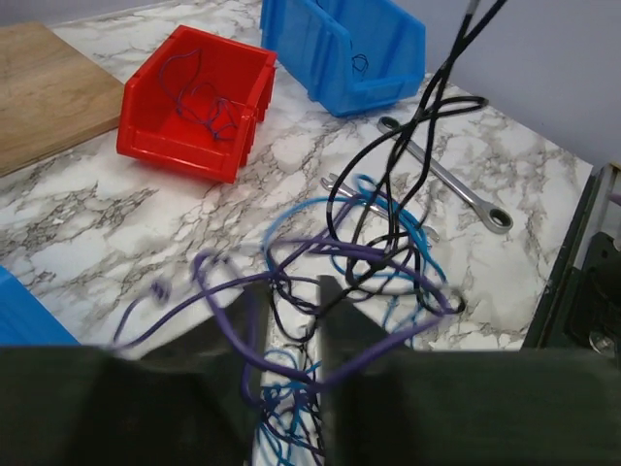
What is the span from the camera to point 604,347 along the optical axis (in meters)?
0.383

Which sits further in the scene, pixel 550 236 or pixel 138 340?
pixel 550 236

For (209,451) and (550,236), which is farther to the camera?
(550,236)

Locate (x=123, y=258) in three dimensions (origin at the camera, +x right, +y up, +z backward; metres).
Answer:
(-0.166, -0.018, -0.331)

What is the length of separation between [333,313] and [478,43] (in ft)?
2.333

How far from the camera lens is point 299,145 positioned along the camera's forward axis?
18.88 inches

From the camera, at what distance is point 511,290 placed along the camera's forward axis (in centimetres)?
41.1

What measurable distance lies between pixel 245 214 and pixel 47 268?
17.7 centimetres

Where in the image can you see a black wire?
(441, 83)

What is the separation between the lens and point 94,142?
40.5cm

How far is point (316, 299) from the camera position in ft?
1.128

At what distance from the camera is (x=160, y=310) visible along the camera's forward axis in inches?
12.23

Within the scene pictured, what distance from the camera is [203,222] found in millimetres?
374

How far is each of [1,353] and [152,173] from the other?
1.306ft

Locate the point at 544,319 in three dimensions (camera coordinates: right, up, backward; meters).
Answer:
(0.245, -0.087, -0.397)

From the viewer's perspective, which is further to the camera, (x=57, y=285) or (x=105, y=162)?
(x=105, y=162)

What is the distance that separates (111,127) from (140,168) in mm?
68

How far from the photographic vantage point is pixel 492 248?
445 millimetres
